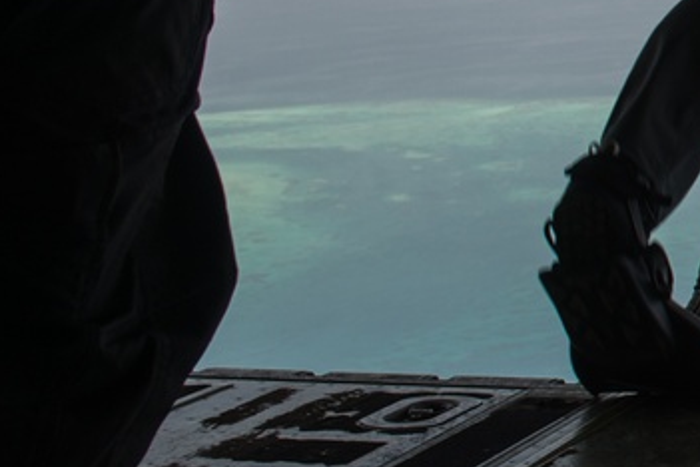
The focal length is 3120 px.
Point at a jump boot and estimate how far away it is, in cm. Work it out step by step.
Pixel: (629, 292)
Endpoints: (569, 170), (681, 396)
Size in the image = sqrt((681 - 569)^2 + (396 - 170)^2) = 252 px
True size ≈ 31.4 cm
Distance from the camera = focal length * true size / size in the image = 3120 * 31.4 / 252 = 388.8 cm
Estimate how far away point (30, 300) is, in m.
2.403
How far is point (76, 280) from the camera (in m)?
2.426
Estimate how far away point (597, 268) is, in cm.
383.5
